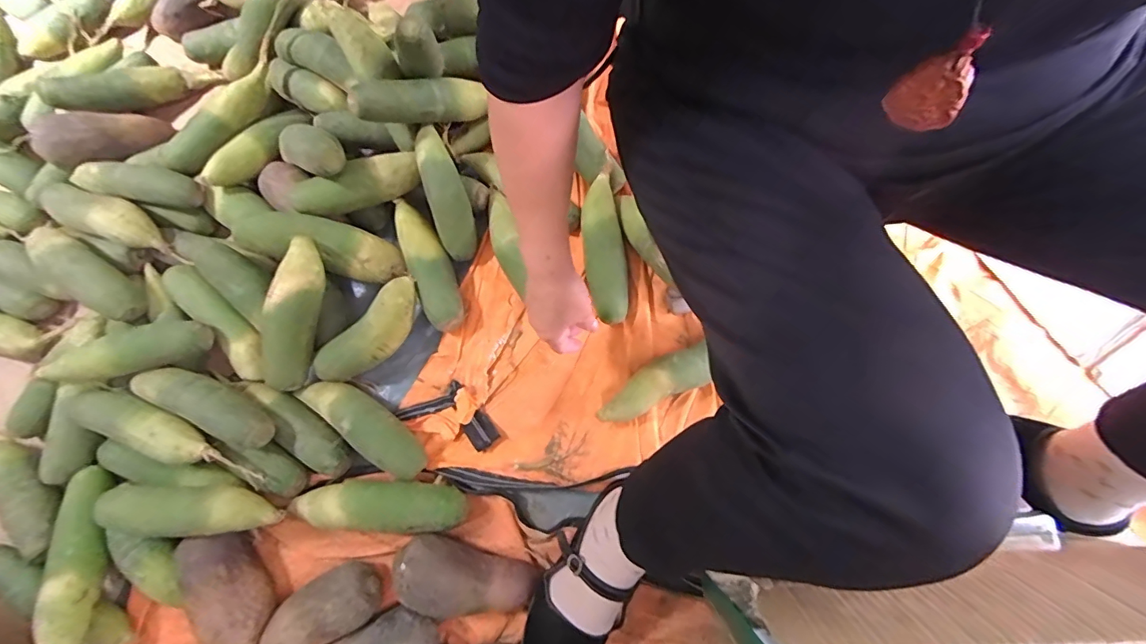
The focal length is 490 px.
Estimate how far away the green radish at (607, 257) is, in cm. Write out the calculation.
Opposite edges: (597, 176), (615, 323)
Physical size ~ 20.3 cm
Size in pixels = sqrt((615 - 597)**2 + (323 - 176)**2) = 148 px
Depth = focal length * physical size / size in pixels = 490 * 20.3 / 148 = 67.2 cm
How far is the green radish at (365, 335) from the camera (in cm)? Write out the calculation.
Opposite edges: (317, 378), (414, 281)
Physical size ~ 17.9 cm
Size in pixels = sqrt((414 - 317)**2 + (378 - 281)**2) = 137 px
Depth = focal length * physical size / size in pixels = 490 * 17.9 / 137 = 64.0 cm
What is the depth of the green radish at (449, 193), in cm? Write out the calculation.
Opposite edges: (424, 126), (468, 261)
Physical size ~ 19.3 cm
Size in pixels = sqrt((468 - 424)**2 + (261 - 126)**2) = 142 px
Depth = focal length * physical size / size in pixels = 490 * 19.3 / 142 = 66.6 cm
